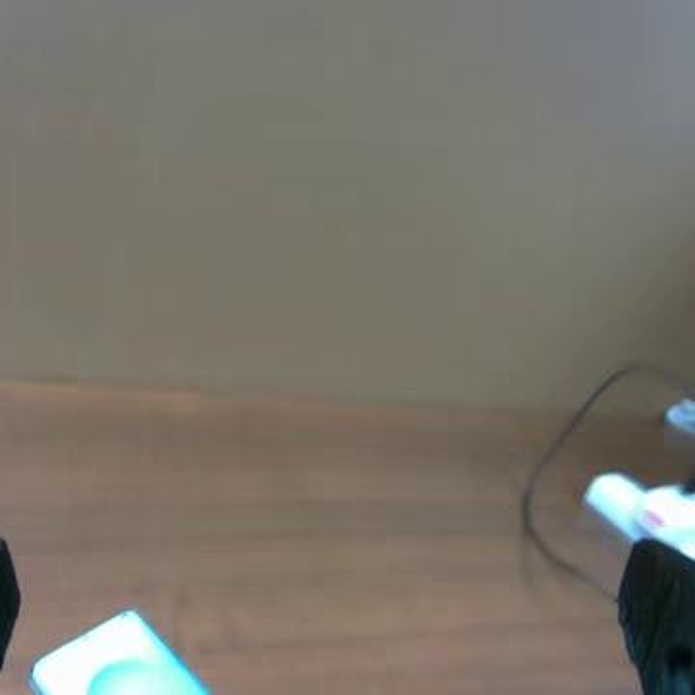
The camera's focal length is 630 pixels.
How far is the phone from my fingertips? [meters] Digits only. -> 0.317
